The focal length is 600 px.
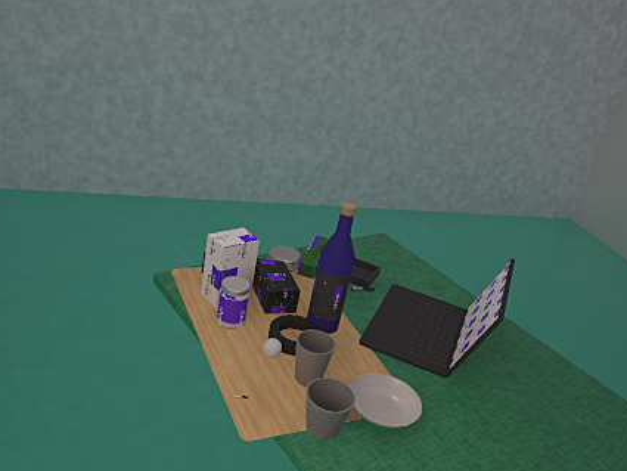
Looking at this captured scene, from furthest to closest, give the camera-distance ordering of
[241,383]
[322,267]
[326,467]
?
[322,267] > [241,383] > [326,467]

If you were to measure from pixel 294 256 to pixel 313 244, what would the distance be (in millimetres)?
97

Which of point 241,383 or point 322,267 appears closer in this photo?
point 241,383

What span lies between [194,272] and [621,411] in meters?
1.01

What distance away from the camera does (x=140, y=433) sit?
7.224 feet

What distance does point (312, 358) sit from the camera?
113.2 cm

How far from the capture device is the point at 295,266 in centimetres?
156.1

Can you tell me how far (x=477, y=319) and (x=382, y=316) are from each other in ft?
0.71

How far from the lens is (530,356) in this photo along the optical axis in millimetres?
1417

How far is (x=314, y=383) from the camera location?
1082 mm

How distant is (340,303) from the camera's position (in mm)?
1319

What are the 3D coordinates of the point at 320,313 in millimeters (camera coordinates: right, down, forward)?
(16, 173, 1323)

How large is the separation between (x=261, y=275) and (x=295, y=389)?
322 mm

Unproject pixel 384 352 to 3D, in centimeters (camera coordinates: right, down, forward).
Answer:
(15.5, 25.6, 131.4)

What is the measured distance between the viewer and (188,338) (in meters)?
2.74

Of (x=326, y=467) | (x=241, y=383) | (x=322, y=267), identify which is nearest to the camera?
(x=326, y=467)

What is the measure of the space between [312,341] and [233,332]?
19.0 cm

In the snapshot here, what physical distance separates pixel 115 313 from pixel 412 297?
174.8 cm

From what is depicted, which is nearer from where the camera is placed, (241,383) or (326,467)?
(326,467)

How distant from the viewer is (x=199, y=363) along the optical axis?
8.536ft

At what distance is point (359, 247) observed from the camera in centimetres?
176.4

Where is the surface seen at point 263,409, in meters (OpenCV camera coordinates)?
(-0.092, 0.320, 1.099)
